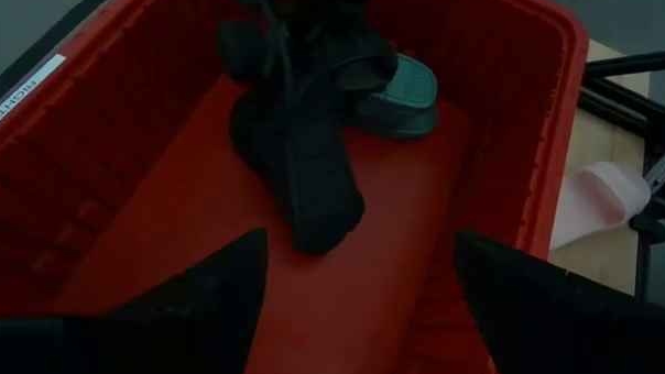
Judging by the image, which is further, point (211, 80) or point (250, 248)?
point (211, 80)

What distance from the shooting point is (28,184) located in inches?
11.83

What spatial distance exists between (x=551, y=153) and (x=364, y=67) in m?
0.195

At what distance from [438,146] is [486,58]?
0.465 feet

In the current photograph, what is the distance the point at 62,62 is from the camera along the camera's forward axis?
29.1cm

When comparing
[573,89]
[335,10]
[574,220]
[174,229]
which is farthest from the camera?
[574,220]

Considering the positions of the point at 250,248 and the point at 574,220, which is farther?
the point at 574,220

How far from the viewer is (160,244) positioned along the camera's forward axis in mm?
437

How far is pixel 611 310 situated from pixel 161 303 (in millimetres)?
77

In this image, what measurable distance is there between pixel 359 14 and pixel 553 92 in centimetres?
22.9

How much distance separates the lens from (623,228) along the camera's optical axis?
0.575m

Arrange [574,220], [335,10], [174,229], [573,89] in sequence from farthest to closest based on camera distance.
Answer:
[574,220], [174,229], [573,89], [335,10]

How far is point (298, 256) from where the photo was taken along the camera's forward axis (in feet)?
1.519

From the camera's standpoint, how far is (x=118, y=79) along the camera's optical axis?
343 millimetres

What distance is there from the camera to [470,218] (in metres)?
0.427

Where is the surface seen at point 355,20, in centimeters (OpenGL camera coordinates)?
(2.0, 14.9, -31.7)

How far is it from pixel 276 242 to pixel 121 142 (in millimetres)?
215

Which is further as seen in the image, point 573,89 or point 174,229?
point 174,229

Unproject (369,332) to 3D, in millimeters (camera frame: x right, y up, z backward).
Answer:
(46, -182, -444)

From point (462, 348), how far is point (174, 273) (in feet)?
1.080

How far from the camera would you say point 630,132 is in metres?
0.658

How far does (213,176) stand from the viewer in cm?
48.1

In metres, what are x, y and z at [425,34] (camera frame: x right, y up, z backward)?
(0.132, 0.216, -0.505)
